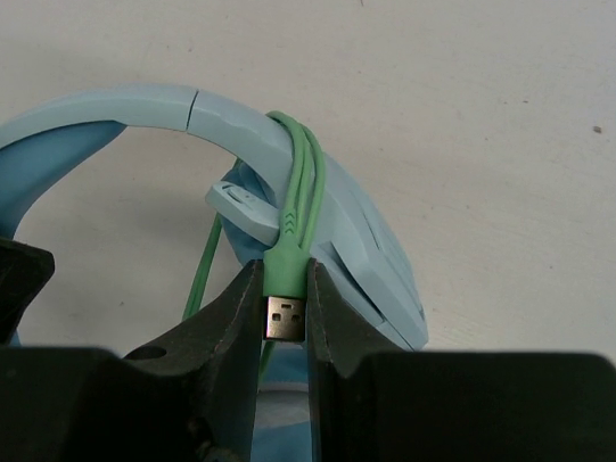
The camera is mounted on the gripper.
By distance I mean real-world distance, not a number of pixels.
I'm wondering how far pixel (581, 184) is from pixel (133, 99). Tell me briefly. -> Roughly 0.305 m.
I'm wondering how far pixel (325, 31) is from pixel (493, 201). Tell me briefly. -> Roughly 0.182 m.
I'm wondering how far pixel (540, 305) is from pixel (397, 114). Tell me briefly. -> Roughly 0.164 m.
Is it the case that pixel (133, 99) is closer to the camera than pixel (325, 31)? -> Yes.
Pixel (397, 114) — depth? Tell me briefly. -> 0.327 m.
